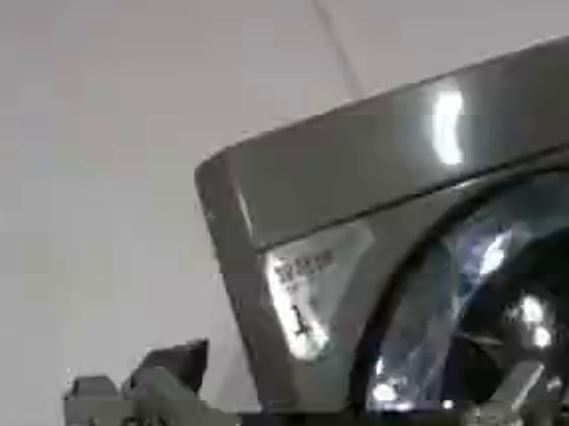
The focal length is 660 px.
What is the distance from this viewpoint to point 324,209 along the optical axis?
71.7 cm

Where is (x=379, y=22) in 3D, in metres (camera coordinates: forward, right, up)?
(1.735, 0.256, 0.509)

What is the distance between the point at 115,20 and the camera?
5.874 feet

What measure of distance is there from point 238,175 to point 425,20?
3.857 ft

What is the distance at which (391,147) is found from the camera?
0.739 metres

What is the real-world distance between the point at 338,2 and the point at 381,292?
127.8 centimetres

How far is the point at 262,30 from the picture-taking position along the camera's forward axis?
5.736ft

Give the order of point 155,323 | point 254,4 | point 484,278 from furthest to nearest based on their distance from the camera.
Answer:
point 254,4 → point 155,323 → point 484,278

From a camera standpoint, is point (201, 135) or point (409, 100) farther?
point (201, 135)

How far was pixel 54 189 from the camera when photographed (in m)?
1.583

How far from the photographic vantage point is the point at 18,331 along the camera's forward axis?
1.443 meters

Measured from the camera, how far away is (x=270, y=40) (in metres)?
1.734

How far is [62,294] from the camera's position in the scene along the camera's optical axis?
1471mm

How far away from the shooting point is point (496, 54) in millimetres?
1673

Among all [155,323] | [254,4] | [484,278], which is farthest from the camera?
[254,4]

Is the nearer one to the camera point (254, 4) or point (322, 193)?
point (322, 193)

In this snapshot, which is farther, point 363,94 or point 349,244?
point 363,94

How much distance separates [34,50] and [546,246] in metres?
1.515

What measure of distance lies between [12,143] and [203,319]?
679mm

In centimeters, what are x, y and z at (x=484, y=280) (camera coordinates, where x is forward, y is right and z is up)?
(66.2, 20.5, -6.9)

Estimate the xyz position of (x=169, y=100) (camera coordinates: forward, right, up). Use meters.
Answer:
(1.674, -0.291, 0.288)

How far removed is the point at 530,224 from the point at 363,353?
0.722ft

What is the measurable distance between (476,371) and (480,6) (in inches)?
53.23
